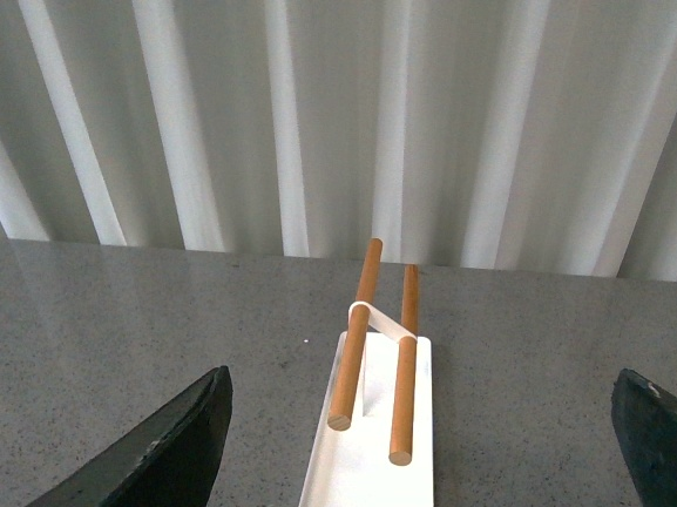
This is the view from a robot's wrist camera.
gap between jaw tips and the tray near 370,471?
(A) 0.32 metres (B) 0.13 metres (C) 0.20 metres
(A) 0.32 metres
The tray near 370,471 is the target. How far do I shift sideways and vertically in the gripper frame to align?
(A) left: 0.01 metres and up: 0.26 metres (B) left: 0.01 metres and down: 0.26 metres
(B) left: 0.01 metres and down: 0.26 metres
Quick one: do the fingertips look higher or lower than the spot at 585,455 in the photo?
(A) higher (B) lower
(A) higher
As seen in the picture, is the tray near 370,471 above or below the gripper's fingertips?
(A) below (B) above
(A) below
